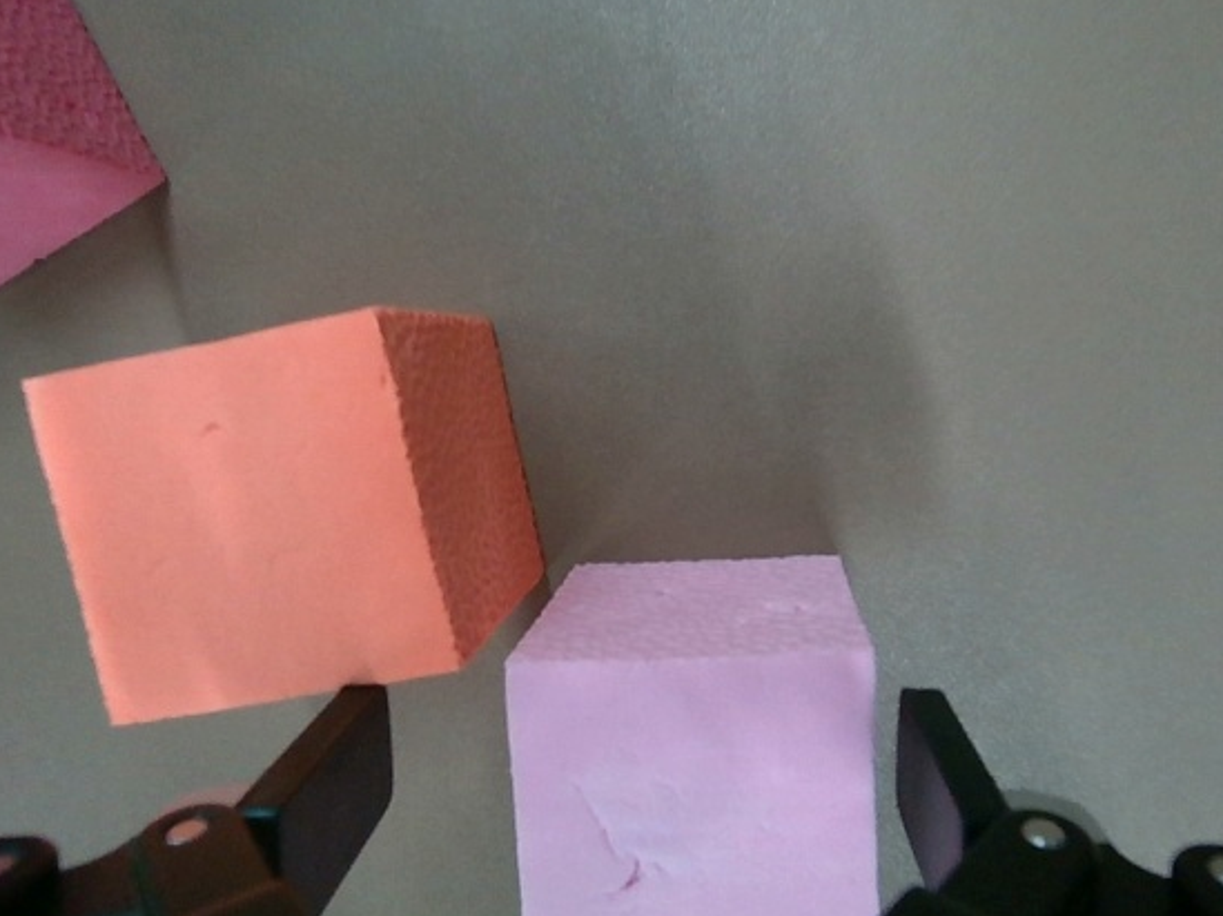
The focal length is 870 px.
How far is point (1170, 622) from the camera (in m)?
0.190
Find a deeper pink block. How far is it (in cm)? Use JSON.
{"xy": [34, 110], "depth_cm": 16.4}
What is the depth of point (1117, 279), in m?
0.184
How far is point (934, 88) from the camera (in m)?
0.183
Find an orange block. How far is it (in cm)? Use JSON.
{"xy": [268, 513], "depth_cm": 13.8}
